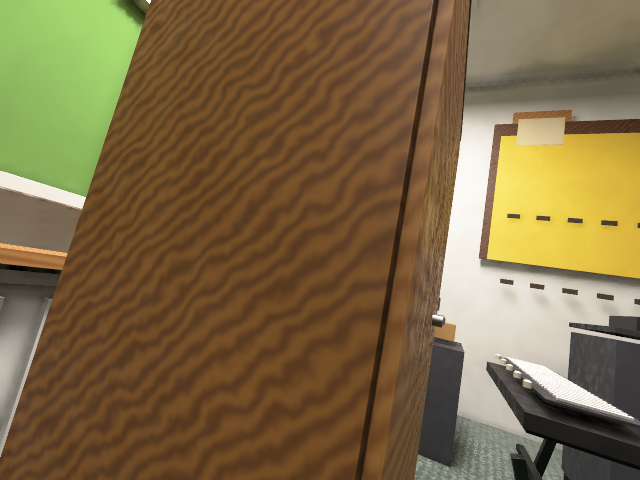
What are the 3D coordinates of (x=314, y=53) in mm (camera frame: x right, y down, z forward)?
(-7, -245, 388)

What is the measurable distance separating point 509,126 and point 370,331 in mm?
3353

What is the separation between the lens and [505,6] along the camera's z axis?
229.0 centimetres

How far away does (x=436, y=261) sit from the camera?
24.92 inches

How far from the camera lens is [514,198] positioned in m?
2.706

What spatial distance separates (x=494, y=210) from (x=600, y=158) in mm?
904

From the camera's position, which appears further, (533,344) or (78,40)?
(533,344)

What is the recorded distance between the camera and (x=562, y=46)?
8.256 ft

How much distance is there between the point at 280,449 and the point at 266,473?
2.8 cm

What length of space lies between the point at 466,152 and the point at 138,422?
338.4 centimetres

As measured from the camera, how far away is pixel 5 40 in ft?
3.179

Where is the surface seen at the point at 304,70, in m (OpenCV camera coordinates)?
(-0.020, -0.223, 0.388)

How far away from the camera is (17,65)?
1001 mm

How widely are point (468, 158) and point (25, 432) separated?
343.2cm

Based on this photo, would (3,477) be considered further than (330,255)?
Yes

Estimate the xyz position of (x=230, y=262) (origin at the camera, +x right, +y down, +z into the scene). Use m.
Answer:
(-0.112, 0.028, 0.368)

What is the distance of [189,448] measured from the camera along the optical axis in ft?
1.096

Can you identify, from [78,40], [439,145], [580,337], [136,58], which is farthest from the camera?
[580,337]

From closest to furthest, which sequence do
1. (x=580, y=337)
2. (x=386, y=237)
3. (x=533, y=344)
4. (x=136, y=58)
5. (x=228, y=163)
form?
(x=386, y=237) < (x=228, y=163) < (x=136, y=58) < (x=580, y=337) < (x=533, y=344)

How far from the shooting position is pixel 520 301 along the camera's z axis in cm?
259.0

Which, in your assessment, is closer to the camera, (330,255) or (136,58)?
(330,255)

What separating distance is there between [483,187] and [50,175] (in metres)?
3.194

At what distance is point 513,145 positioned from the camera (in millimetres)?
2805
